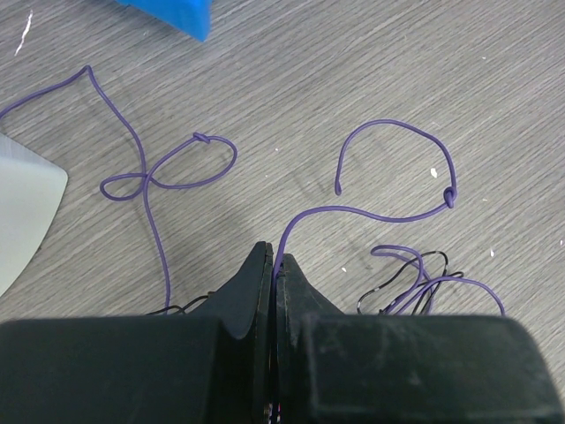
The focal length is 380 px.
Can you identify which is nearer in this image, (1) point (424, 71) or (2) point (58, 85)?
(2) point (58, 85)

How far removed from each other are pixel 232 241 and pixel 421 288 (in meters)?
0.114

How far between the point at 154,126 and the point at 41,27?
3.08 inches

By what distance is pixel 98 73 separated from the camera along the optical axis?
20.5cm

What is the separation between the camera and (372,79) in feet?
0.745

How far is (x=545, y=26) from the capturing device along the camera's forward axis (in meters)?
0.246

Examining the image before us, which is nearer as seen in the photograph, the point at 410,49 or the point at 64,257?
the point at 64,257

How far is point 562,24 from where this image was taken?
0.248 m

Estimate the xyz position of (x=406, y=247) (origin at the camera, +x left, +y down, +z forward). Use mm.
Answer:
(-73, 21, 225)

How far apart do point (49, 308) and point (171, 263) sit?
65mm

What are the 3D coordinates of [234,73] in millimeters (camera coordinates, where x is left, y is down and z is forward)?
(27, -78, 215)

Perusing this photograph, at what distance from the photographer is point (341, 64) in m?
0.225

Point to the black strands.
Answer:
(399, 273)

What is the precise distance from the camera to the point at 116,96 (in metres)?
0.205

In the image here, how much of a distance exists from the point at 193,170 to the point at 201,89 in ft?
0.150

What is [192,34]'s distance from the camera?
0.611 feet

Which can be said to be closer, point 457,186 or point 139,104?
point 139,104

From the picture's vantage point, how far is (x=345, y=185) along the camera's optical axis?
8.72 inches
